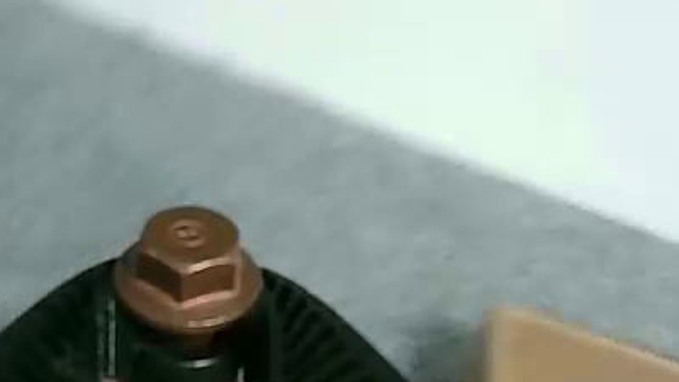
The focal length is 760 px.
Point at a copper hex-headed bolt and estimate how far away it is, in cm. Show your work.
Pixel: (185, 279)
Endpoints: (153, 325), (232, 221)
Span in the image = sqrt((232 - 153)^2 + (325 - 221)^2) = 131 px
Physical span ≈ 2.0 cm
Depth = focal length * physical span / span in the image = 760 * 2.0 / 131 = 11.6 cm
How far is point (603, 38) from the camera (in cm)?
41.1
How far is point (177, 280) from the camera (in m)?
0.109
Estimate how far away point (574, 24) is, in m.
0.413
